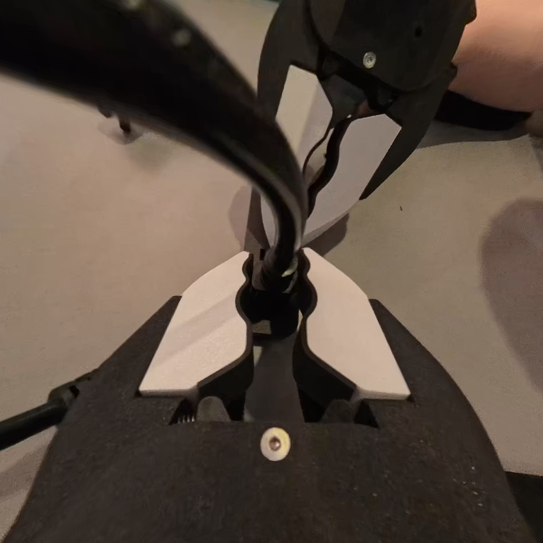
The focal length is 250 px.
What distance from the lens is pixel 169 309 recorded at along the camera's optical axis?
88 mm

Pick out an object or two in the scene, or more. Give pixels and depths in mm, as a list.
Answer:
- forearm (510, 38): 195 mm

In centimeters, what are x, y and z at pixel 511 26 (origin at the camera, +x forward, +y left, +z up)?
(19.2, -19.2, 19.6)

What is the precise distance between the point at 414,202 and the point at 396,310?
0.350ft

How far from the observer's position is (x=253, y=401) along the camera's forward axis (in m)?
0.152

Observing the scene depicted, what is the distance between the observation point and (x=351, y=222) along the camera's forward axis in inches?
8.12

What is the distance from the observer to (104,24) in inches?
0.98

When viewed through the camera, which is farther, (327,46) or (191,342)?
(327,46)

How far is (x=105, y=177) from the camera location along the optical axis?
196 millimetres

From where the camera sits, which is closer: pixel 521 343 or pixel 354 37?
pixel 354 37

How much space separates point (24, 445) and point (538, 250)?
39.5 cm

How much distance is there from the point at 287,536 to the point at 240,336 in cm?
4.6

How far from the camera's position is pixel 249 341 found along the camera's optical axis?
0.076m

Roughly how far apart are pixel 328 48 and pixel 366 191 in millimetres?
68

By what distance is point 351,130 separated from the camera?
12.6 centimetres

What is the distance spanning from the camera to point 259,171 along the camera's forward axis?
0.143ft

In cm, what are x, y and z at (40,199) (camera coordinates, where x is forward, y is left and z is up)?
(18.3, 16.6, 5.2)

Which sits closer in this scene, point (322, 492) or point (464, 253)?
point (322, 492)
